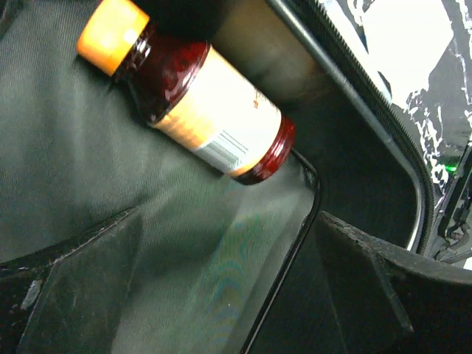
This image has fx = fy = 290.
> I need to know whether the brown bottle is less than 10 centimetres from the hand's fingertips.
Yes
